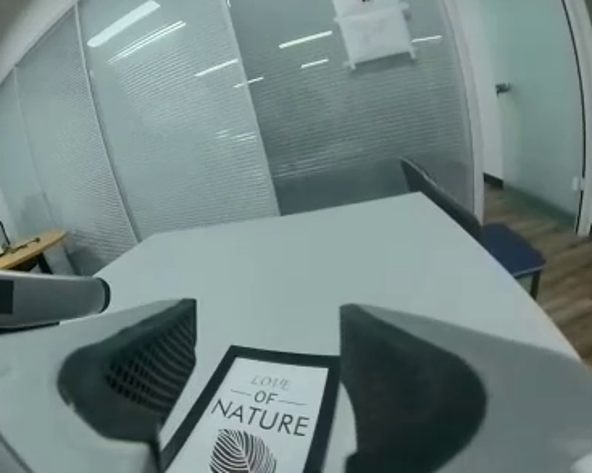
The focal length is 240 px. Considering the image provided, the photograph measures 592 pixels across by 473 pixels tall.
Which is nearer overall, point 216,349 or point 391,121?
point 216,349

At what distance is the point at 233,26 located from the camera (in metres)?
0.65

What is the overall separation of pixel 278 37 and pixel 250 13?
0.464 feet

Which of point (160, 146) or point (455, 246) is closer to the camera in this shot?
point (455, 246)

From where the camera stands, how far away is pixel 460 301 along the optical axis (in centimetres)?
24.9

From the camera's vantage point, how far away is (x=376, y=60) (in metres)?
0.68

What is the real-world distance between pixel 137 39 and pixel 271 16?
0.57 m

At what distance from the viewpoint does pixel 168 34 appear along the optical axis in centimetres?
65.3

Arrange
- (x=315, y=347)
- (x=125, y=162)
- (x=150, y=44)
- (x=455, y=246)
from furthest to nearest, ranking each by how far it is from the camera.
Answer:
(x=125, y=162), (x=150, y=44), (x=455, y=246), (x=315, y=347)

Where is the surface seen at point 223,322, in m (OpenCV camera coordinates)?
(-0.088, 0.109, 0.297)

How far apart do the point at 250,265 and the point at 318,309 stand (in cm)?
15.5

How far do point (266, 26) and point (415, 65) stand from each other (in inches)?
21.19

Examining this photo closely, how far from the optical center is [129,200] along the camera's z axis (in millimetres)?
995

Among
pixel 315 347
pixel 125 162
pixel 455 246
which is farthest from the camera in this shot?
pixel 125 162

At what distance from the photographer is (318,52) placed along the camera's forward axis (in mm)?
682

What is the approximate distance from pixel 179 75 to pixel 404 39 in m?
0.84

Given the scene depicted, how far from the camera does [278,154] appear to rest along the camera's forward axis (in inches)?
33.78

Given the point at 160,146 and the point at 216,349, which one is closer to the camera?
the point at 216,349

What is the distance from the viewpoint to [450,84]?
2.284 ft

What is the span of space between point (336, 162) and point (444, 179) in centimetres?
42.0

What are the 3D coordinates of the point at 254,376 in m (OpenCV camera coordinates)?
(-0.037, 0.137, 0.226)

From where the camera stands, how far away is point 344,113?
0.78 meters

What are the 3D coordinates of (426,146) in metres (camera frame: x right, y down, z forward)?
(0.481, -0.306, 0.803)
